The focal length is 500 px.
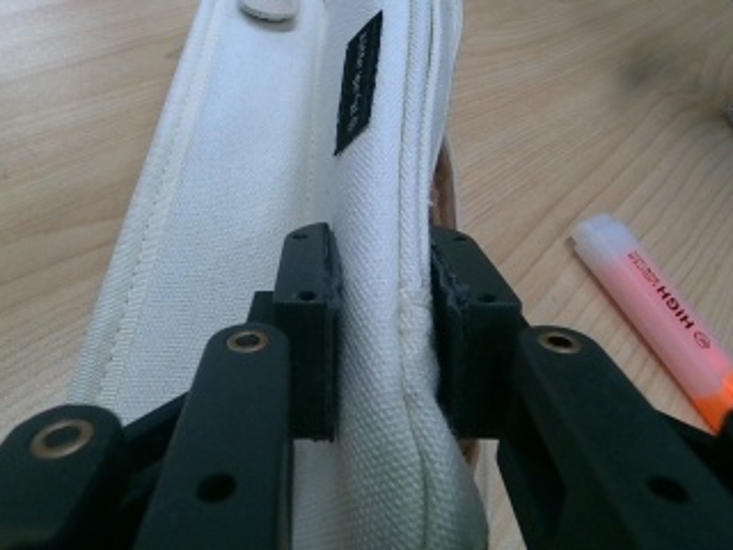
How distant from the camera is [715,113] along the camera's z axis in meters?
0.33

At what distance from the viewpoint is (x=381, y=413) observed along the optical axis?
0.276 ft

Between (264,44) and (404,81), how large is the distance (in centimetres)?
11.7

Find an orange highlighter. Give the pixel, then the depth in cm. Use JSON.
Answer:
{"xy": [658, 315], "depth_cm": 20.2}

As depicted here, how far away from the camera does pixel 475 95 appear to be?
10.23 inches

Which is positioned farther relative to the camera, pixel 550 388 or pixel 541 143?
pixel 541 143

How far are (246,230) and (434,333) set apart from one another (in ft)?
0.32

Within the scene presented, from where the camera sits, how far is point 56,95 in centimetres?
17.8

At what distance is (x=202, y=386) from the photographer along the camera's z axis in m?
0.07

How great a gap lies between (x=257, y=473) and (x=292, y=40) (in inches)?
8.15

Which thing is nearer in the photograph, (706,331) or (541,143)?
(706,331)

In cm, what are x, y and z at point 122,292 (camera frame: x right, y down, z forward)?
(-7.2, 0.5, 14.4)

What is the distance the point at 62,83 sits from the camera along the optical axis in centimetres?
18.2

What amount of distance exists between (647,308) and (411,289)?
0.497 ft

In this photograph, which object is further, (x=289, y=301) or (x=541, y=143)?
(x=541, y=143)

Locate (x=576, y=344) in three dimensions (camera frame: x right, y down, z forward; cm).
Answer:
(3.1, 1.0, 7.6)

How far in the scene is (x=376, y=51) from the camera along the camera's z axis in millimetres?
128

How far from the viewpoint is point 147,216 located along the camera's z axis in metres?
0.16
